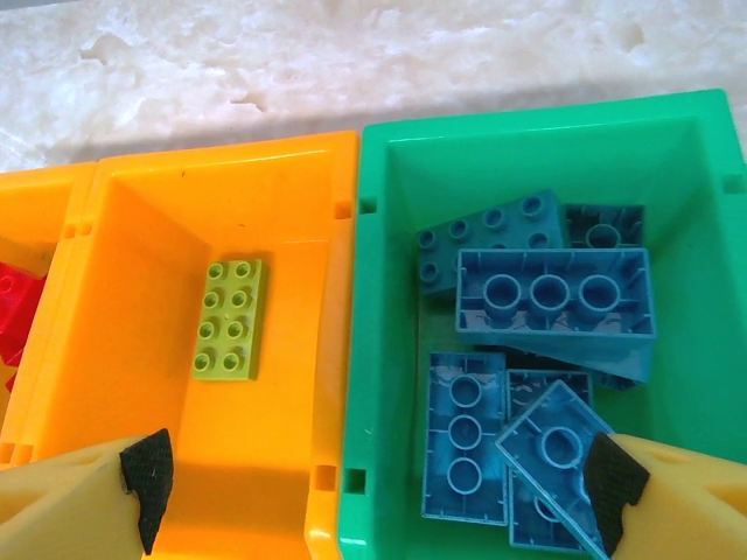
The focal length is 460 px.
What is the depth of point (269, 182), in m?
0.196
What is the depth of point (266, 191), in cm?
20.2
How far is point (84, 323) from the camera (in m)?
0.181
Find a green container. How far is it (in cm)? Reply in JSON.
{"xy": [665, 154], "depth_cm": 15.6}
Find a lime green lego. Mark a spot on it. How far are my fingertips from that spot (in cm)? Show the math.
Where the fingertips would meet: pixel (376, 458), depth ≈ 9.3 cm
Lime green lego: pixel (227, 355), depth ≈ 22.8 cm
Ahead = object depth - fingertip depth = 22.8 - 9.3 = 13.5 cm
Right of the fingertips ≈ -7.3 cm
Down from the fingertips ≈ 0.0 cm
Total distance = √(ahead² + right² + down²) = √(13.5² + (-7.3)² + 0.0²) = 15.3 cm
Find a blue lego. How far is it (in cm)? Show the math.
Position in the image: (530, 222)
Edge pixels: (418, 268), (565, 219)
Apparent size = √((565 - 418)² + (268 - 219)²) = 155 px
Real size ≈ 6.5 cm
Depth = focal length × real size / apparent size = 460 × 6.5 / 155 = 19.3 cm
